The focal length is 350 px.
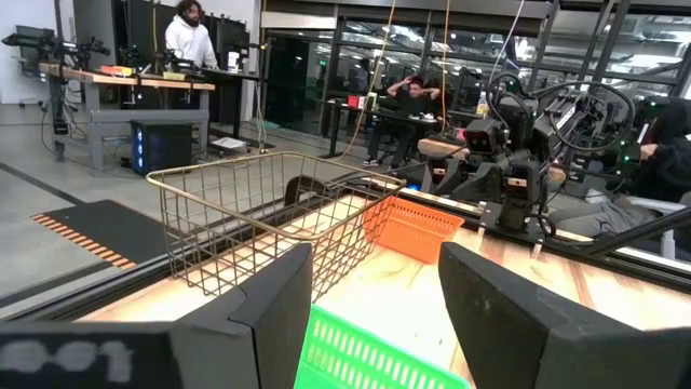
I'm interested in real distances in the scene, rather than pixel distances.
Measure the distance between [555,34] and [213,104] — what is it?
4.002m

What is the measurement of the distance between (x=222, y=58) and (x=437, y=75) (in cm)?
252.2

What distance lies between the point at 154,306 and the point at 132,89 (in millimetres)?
3411

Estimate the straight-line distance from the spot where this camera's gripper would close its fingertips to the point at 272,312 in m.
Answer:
0.049

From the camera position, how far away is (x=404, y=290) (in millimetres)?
469

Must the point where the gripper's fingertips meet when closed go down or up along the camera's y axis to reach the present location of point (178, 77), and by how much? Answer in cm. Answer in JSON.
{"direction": "up", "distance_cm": 119.7}

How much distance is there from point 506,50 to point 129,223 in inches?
163.98

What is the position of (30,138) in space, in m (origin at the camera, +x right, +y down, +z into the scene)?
(-3.368, -0.630, 3.676)

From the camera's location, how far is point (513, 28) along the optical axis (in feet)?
12.830

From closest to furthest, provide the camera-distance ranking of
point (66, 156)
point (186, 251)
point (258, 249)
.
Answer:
point (186, 251), point (258, 249), point (66, 156)

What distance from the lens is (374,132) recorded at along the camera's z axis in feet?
15.378

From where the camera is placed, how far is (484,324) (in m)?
0.079

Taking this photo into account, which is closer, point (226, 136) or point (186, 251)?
point (186, 251)

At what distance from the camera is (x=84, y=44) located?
2893mm

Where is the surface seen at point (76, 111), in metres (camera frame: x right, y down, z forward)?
(-2.511, -0.797, 3.197)

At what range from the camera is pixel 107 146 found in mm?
3449

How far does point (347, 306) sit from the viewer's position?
16.27 inches

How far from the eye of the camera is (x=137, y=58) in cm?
329.0

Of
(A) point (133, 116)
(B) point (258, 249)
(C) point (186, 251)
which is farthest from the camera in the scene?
(A) point (133, 116)

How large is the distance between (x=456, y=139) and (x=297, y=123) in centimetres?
322.6

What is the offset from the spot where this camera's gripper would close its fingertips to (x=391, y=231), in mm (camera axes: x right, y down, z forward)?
(62, 37, 474)

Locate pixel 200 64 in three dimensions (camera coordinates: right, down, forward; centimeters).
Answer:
(-149.7, -135.7, 352.8)

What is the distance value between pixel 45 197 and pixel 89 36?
5.264 feet

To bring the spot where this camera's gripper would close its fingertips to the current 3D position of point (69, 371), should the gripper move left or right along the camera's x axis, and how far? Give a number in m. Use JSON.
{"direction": "left", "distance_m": 0.039}

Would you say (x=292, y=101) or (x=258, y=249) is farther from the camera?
(x=292, y=101)

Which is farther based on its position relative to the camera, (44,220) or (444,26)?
(444,26)

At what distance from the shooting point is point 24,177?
2721 mm
